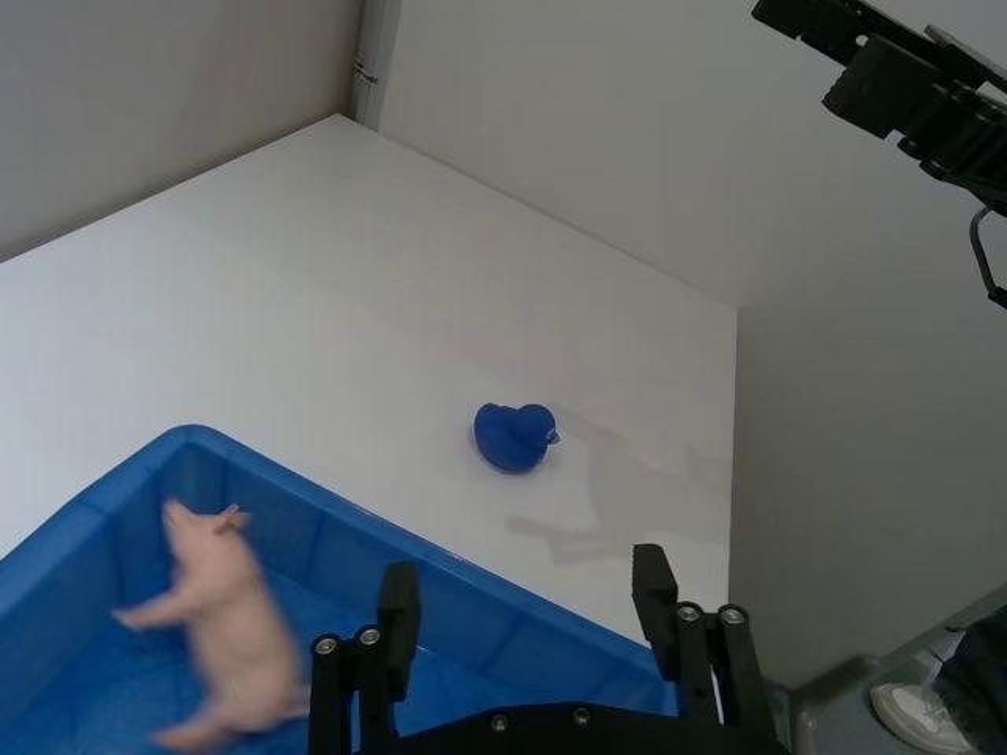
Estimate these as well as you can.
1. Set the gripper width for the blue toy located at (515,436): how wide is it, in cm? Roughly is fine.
5 cm
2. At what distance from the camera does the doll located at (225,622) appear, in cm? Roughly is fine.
25 cm
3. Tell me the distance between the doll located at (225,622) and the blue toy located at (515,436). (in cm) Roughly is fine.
19 cm
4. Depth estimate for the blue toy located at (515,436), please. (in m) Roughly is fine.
0.38 m
